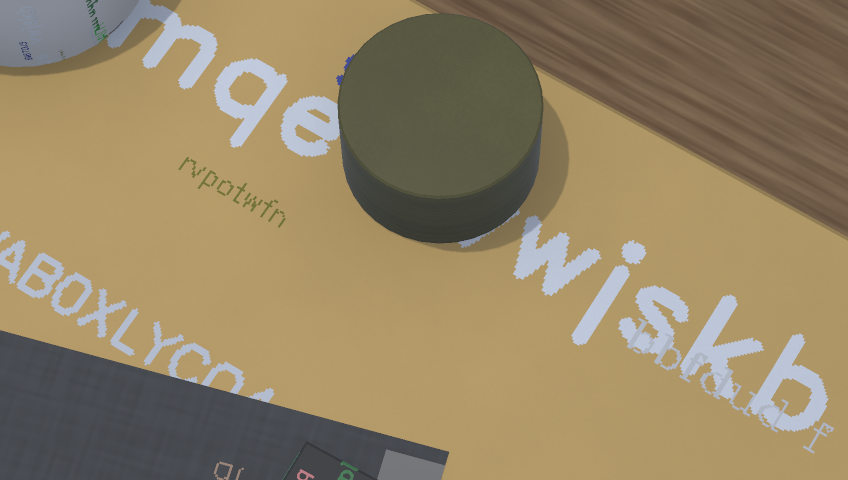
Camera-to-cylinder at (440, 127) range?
68 centimetres.
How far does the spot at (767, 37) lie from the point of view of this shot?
160 centimetres.
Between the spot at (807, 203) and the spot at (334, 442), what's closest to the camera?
The spot at (334, 442).
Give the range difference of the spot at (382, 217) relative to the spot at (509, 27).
-90 centimetres.
